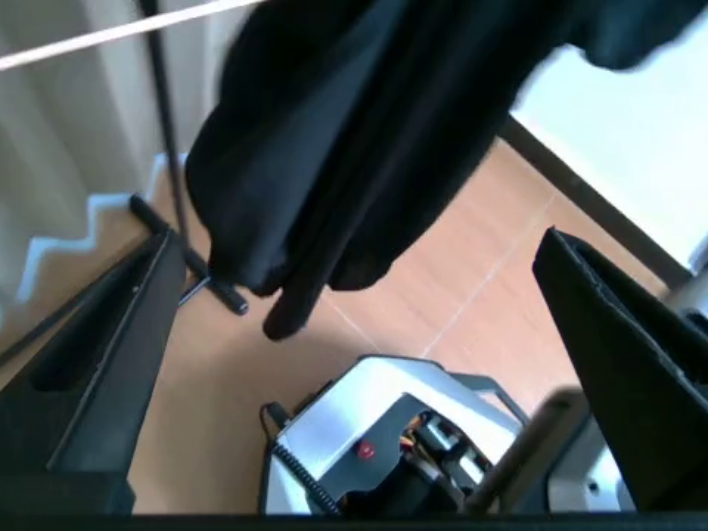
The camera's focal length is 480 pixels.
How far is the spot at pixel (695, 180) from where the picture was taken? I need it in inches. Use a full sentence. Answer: The range from the camera to the spot at pixel (695, 180) is 50.7 inches.
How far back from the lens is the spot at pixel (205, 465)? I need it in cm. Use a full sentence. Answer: Along the camera's viewing axis, the spot at pixel (205, 465) is 101.7 centimetres out.
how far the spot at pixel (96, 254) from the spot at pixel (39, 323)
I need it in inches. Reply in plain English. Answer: Straight-line distance, the spot at pixel (96, 254) to the spot at pixel (39, 323): 8.0 inches.
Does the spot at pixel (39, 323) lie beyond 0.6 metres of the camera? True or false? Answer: True.
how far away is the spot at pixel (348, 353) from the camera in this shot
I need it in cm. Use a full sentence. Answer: From the viewpoint of this photo, the spot at pixel (348, 353) is 120.2 centimetres away.
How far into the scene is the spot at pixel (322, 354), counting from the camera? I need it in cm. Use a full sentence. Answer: Looking through the camera, the spot at pixel (322, 354) is about 118.3 centimetres away.
